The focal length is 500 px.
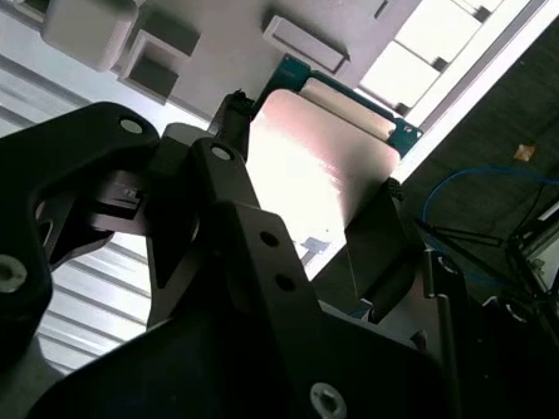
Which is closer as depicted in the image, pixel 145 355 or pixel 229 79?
pixel 145 355

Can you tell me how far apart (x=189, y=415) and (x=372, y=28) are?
29.3cm

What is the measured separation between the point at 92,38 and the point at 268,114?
82 millimetres

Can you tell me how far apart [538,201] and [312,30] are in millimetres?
1306

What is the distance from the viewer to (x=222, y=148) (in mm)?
121

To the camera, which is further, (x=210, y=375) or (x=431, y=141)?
(x=431, y=141)

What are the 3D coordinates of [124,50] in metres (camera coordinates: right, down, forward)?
(-0.101, -0.104, 0.319)

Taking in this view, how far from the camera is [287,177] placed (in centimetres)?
15.7

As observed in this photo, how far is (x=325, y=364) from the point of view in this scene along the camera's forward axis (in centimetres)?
7.4

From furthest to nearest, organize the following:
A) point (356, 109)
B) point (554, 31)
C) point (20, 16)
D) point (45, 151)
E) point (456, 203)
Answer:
point (456, 203)
point (554, 31)
point (20, 16)
point (356, 109)
point (45, 151)

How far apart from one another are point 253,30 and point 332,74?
58 mm

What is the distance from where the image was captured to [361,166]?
0.521 ft

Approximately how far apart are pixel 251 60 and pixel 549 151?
3.998 ft

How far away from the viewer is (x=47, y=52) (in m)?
0.324

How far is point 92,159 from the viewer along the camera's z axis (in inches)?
3.74

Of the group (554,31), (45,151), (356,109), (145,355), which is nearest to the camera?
(145,355)

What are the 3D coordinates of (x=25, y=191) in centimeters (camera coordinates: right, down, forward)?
(-4.2, -0.3, 8.0)

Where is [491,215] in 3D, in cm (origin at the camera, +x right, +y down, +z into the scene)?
(60.3, 1.6, 143.0)

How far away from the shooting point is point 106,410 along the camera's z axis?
60 mm

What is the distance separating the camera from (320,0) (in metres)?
0.303

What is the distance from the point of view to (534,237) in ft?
4.352

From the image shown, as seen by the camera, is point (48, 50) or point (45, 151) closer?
point (45, 151)
